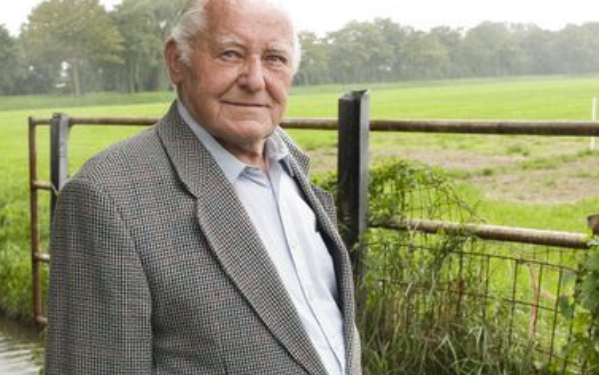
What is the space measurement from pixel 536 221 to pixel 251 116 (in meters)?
12.0

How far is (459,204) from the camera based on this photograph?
5.17 meters

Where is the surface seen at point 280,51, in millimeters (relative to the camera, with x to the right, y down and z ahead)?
(-33, -233, 2058)

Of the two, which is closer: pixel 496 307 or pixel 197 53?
pixel 197 53

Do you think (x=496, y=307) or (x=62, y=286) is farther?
(x=496, y=307)

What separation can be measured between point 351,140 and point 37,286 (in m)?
4.66

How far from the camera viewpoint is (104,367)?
5.96 ft

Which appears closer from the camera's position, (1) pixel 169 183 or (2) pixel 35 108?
(1) pixel 169 183

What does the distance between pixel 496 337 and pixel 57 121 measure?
4452mm

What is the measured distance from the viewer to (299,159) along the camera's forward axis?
92.1 inches

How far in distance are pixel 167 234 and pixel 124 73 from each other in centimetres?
4148

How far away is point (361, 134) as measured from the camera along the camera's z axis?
538 cm

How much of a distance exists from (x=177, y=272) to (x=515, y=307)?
3047 millimetres

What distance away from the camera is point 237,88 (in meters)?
2.02

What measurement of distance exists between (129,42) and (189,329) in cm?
4685

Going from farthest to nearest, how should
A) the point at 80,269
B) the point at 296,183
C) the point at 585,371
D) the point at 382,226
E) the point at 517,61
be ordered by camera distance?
1. the point at 517,61
2. the point at 382,226
3. the point at 585,371
4. the point at 296,183
5. the point at 80,269

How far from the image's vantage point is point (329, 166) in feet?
68.3

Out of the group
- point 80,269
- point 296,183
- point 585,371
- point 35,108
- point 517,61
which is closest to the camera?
point 80,269

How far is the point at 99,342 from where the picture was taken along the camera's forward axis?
5.97ft

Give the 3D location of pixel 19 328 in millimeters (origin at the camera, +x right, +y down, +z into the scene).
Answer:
(-2765, 1391, 11760)

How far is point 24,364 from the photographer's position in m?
9.93

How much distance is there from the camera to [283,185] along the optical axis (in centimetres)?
219

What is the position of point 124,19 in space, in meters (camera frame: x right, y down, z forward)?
(-6.89, -6.60, 47.40)
